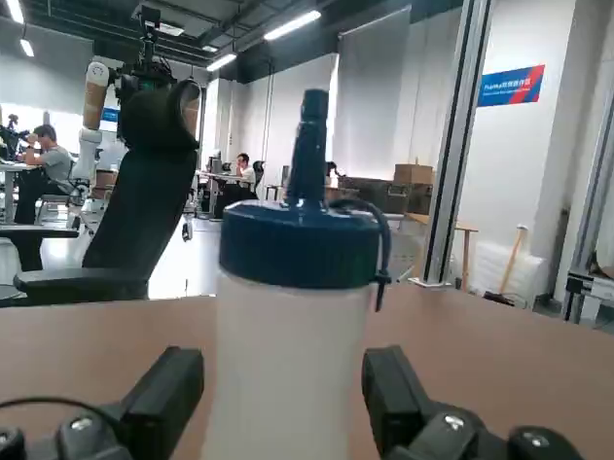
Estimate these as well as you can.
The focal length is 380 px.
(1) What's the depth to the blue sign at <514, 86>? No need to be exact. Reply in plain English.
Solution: The estimated depth of the blue sign at <514, 86> from the camera is 11 ft.
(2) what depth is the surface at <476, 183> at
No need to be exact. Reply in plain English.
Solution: From the lens, the surface at <476, 183> is about 12 ft away.
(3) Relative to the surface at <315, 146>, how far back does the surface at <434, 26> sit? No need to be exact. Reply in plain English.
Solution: The offset in depth of the surface at <434, 26> relative to the surface at <315, 146> is 14 ft.
